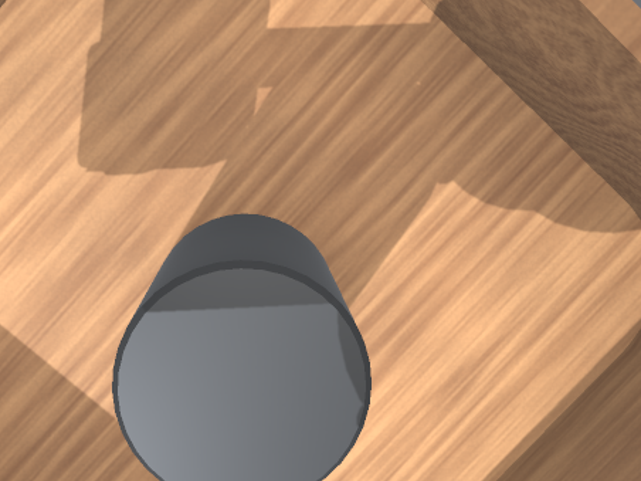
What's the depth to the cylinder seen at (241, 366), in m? 0.118 metres.
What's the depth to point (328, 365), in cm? 11.9 centimetres.
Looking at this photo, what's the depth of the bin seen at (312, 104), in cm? 16.4 centimetres.
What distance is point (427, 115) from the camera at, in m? 0.167 metres.
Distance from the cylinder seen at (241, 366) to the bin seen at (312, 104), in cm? 7.0 centimetres.
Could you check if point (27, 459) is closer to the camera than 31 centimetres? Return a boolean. True
